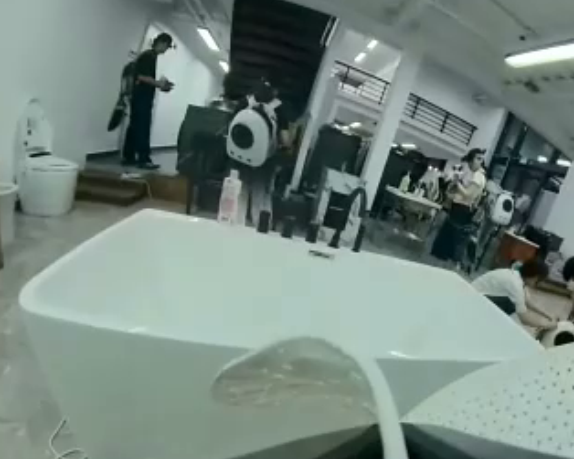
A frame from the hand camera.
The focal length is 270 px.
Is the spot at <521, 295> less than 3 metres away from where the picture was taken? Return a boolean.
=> true
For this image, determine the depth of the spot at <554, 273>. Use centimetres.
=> 420.7 centimetres
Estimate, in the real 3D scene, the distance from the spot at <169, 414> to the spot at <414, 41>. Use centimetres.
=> 428.6 centimetres
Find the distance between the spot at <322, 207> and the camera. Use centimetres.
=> 325.0 centimetres
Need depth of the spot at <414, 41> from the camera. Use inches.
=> 124.6 inches
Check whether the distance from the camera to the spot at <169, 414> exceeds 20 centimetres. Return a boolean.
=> true
